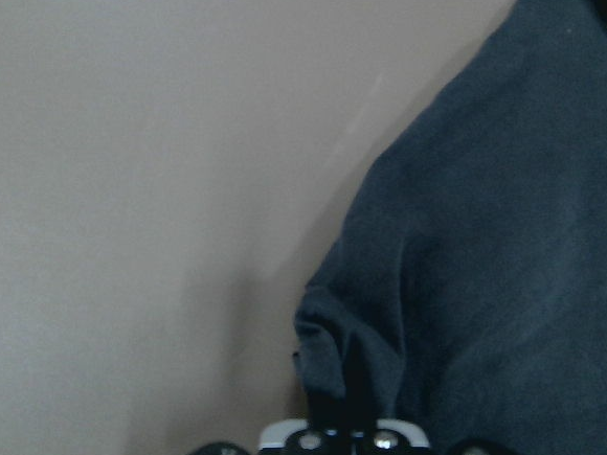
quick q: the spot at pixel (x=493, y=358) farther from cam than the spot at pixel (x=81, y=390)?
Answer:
Yes.
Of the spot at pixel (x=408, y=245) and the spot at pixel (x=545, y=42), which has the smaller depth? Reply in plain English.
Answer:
The spot at pixel (x=408, y=245) sits closer.
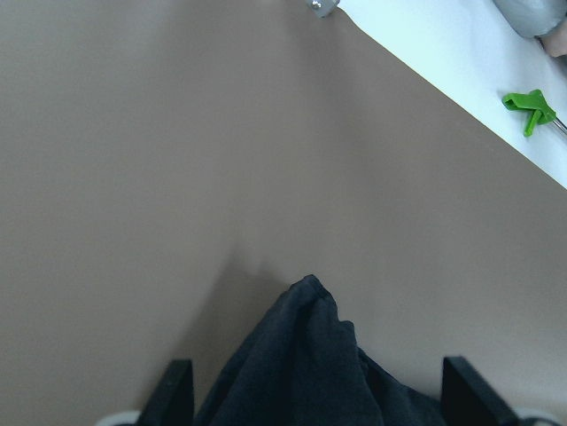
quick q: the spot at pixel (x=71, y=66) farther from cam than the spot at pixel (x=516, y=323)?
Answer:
No.
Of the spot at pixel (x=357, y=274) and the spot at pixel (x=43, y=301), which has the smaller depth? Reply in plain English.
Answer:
The spot at pixel (x=43, y=301) sits closer.
